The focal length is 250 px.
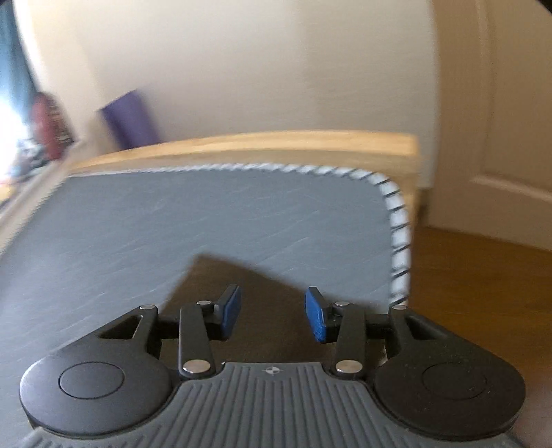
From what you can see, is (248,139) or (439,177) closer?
(248,139)

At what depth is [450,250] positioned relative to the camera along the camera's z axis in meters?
0.77

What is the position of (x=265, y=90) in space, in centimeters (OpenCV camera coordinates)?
(-1.2, -50.9, 82.6)

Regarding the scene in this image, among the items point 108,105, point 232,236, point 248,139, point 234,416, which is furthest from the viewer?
point 108,105

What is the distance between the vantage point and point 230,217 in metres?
0.41

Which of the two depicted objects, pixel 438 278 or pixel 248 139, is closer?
pixel 248 139

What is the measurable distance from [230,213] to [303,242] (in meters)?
0.14

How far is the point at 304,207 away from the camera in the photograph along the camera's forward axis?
370 millimetres

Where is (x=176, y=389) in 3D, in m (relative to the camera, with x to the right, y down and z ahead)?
(-0.021, 0.036, 0.050)

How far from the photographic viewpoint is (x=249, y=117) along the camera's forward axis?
3.066 ft

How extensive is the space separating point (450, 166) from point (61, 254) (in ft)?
3.81

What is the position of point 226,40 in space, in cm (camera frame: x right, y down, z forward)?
(-14.8, -68.6, 72.7)

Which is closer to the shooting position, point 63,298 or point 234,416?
point 234,416

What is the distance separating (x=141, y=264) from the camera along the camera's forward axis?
1.281 feet

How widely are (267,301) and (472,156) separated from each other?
2.495 ft

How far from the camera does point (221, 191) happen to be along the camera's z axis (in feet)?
1.54

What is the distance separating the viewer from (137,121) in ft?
3.49

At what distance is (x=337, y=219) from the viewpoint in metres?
0.33

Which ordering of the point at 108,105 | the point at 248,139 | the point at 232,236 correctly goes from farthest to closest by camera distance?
the point at 108,105 → the point at 248,139 → the point at 232,236

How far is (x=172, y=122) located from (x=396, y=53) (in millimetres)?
1002

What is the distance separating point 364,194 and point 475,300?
651mm

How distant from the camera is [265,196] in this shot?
0.42 metres

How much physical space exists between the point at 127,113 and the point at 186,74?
0.36m
